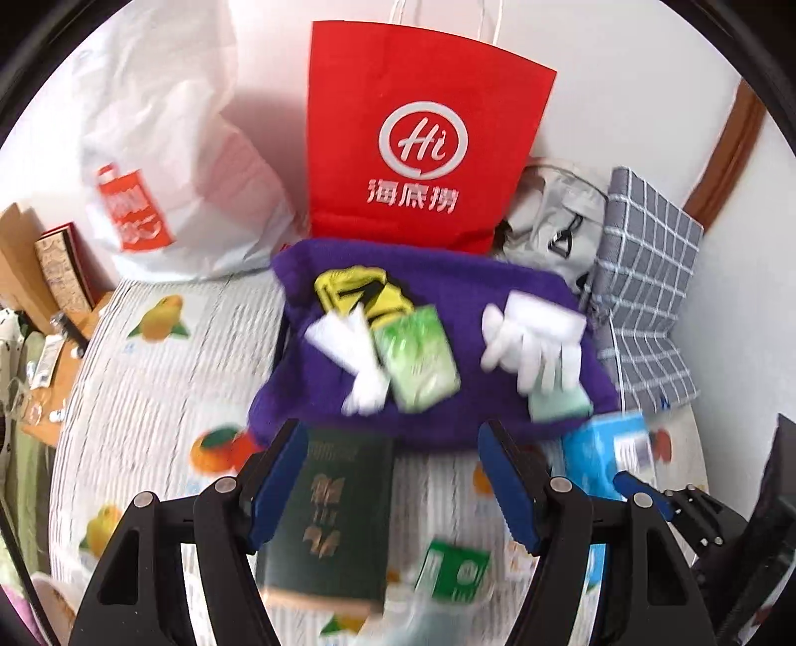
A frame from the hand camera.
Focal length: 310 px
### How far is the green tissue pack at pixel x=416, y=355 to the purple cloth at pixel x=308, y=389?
around 97 millimeters

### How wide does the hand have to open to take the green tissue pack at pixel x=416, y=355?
around 57 millimeters

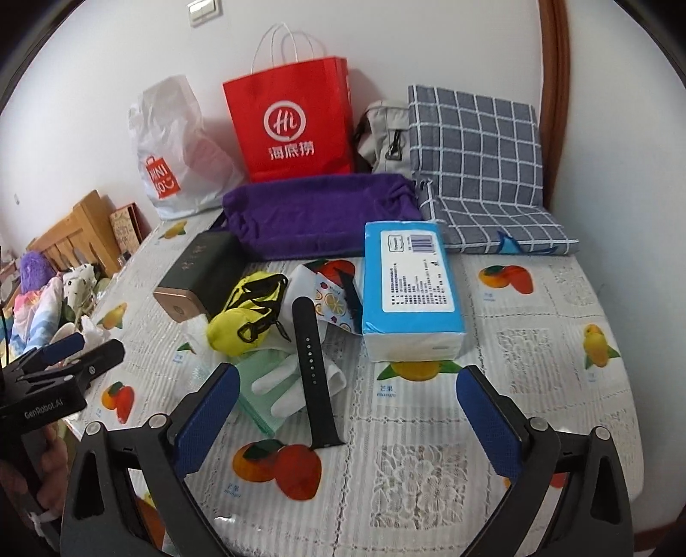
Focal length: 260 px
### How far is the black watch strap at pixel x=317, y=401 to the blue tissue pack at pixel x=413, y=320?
around 105 millimeters

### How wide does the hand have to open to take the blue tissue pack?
around 87 millimeters

